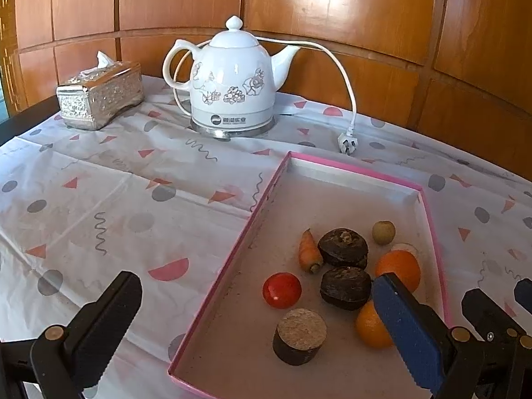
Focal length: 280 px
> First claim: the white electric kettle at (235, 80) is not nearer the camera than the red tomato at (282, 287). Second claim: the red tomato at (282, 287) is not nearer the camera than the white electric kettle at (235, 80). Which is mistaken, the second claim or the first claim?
the second claim
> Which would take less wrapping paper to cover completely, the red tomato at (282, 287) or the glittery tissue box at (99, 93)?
the red tomato
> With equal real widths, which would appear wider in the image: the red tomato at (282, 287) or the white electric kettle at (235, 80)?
the red tomato
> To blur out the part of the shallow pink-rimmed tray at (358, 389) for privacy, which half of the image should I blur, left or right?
right
